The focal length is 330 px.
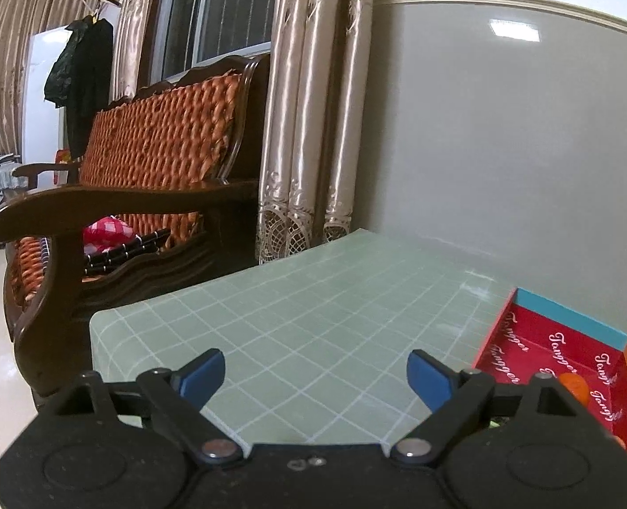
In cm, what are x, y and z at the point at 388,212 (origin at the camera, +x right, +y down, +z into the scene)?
(15.8, -9.0, 67.7)

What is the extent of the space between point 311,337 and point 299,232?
0.362 m

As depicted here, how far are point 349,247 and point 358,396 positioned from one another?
1.143 feet

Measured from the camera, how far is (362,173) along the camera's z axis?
0.698m

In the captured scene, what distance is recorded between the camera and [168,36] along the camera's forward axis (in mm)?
1396

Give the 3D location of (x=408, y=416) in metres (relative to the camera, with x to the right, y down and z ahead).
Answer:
(0.069, 0.118, 0.213)

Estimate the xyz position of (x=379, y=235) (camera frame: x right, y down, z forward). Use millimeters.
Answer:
(132, -38, 650)

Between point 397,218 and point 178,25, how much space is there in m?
1.620

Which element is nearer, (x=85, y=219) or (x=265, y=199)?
(x=85, y=219)

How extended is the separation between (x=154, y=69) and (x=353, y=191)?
5.001 ft

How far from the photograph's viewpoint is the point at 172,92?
3.002 feet

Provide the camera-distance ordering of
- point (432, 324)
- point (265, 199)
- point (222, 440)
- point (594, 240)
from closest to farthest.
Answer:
point (222, 440) < point (432, 324) < point (594, 240) < point (265, 199)

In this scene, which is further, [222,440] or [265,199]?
[265,199]

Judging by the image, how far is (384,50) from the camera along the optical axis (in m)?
0.597

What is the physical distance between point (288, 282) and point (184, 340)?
0.165 metres

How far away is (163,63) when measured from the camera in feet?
4.759

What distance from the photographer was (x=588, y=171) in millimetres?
399

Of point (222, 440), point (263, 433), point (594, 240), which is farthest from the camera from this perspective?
point (594, 240)

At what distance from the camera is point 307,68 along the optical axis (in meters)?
0.556

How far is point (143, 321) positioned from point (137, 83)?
65.16 inches

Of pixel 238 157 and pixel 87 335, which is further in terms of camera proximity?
pixel 238 157

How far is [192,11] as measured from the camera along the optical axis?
4.016 ft

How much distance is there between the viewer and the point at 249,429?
189 millimetres
